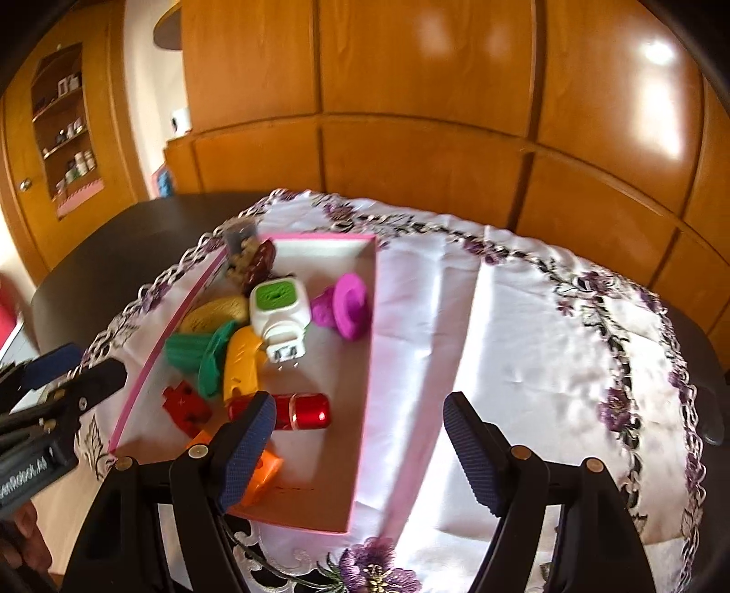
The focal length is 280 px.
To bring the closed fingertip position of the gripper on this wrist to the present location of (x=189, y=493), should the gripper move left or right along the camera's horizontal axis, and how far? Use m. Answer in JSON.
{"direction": "left", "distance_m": 0.045}

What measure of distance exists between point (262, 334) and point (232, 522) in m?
0.146

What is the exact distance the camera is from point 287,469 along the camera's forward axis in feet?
0.549

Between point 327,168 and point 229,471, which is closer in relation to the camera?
point 229,471

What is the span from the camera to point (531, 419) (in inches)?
7.69

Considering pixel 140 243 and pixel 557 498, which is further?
pixel 140 243

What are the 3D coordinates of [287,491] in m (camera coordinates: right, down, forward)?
(-0.047, 0.114, 0.156)

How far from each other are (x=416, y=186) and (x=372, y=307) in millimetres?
346

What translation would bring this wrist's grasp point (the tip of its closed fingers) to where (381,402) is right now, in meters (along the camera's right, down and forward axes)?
(0.017, 0.028, 0.080)

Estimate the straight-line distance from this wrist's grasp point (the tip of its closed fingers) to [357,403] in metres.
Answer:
0.079

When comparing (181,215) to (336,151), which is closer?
(336,151)

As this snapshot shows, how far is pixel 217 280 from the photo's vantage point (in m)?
0.302

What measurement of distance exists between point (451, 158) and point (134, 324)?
0.546 metres

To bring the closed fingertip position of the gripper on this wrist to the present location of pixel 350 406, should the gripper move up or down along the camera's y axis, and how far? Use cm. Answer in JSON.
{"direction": "down", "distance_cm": 2.8}

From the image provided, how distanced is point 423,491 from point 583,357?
0.233 m

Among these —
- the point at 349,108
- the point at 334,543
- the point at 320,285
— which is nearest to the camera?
the point at 334,543

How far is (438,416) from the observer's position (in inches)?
7.86

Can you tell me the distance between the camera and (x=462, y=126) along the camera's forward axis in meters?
0.362

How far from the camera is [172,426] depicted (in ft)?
0.599

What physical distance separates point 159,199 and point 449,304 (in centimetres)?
89.1

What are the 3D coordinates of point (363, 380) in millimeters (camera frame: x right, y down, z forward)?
(4, 48, 217)

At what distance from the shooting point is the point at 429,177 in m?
0.452

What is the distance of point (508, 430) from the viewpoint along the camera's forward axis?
0.627 ft

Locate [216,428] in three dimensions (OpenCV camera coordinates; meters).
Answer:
(-0.110, 0.084, 0.185)

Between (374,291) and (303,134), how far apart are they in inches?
16.64

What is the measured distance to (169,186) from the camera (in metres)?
0.734

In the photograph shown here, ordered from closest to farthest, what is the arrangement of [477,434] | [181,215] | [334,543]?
[477,434] → [334,543] → [181,215]
